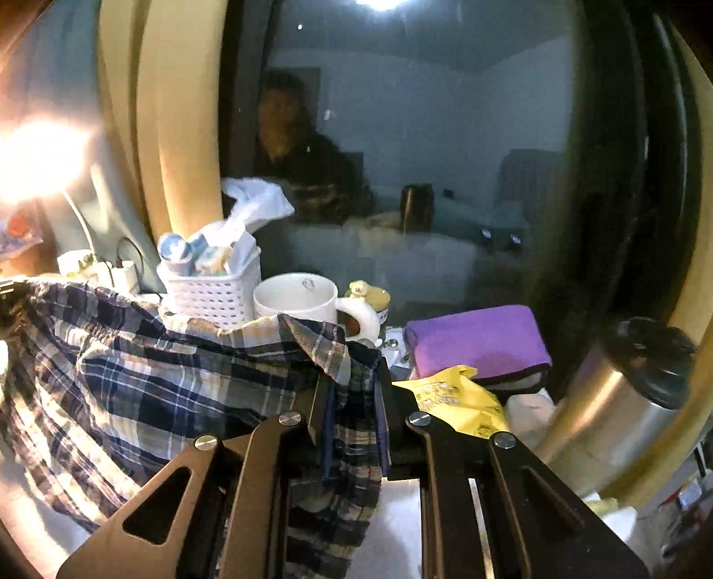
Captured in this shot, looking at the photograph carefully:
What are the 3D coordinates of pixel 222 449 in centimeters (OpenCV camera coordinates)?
(-3.7, 4.5, 6.2)

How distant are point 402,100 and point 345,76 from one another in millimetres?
91

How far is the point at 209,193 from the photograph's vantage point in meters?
0.296

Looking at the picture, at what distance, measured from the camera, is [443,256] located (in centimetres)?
47.2

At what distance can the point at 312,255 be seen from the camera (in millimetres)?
433

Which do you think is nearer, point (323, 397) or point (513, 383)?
point (323, 397)

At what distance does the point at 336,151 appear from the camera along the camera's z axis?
359 millimetres

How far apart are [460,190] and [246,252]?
34.4cm

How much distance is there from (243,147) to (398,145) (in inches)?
8.78

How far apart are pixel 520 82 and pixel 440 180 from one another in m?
0.271

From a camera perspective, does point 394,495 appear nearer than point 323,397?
No

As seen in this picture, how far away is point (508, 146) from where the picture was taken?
1.283ft

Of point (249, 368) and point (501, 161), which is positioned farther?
point (501, 161)

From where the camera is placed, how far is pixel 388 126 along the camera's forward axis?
0.353m

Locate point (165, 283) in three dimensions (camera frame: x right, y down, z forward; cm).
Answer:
(-21.1, -0.7, 25.4)

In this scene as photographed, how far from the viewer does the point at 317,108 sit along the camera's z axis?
12.68 inches

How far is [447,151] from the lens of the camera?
38.2cm
